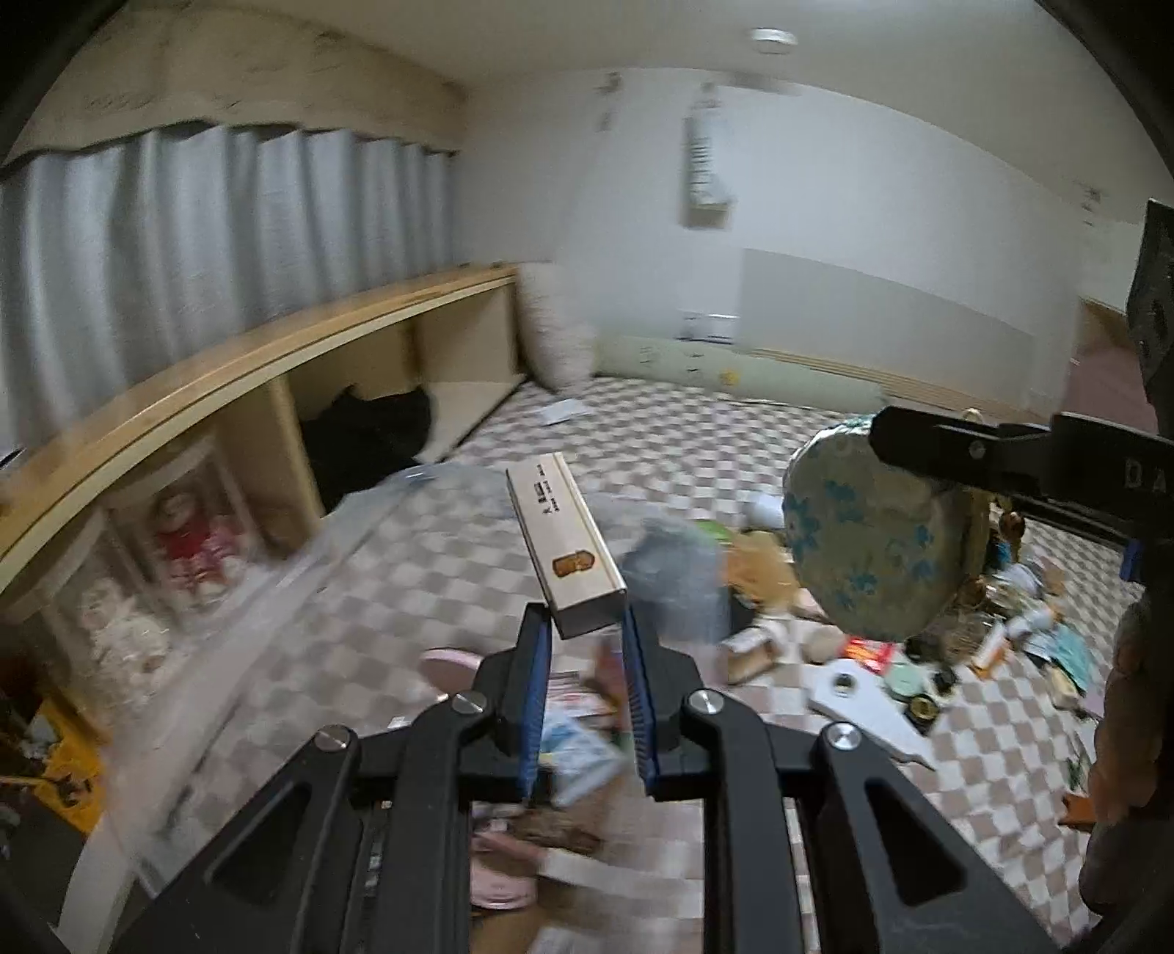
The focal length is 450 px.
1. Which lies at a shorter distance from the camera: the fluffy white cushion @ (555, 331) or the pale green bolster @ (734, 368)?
The fluffy white cushion sits closer.
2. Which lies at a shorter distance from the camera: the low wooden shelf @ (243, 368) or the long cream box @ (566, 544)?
The long cream box sits closer.
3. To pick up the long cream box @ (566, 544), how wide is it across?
I'd say 20 mm.
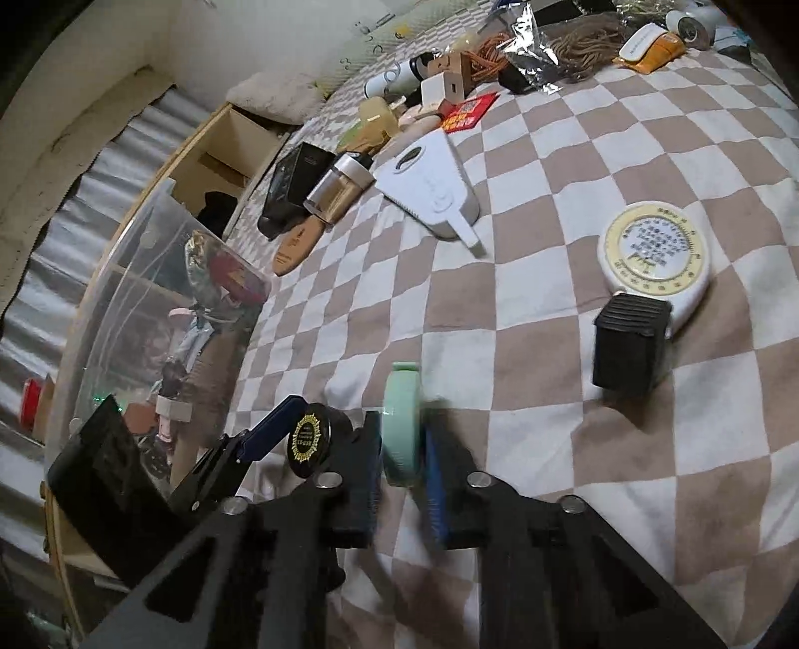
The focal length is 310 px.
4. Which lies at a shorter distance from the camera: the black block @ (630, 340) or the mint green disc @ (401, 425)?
The black block sits closer.
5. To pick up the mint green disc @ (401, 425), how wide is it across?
I'd say 14 mm.
